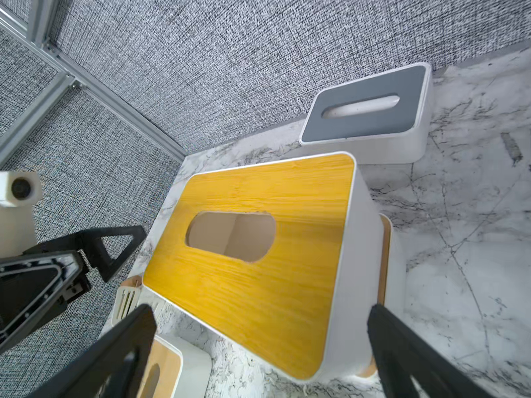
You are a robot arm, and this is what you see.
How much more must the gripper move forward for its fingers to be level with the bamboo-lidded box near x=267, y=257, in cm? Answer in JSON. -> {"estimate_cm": 5.0}
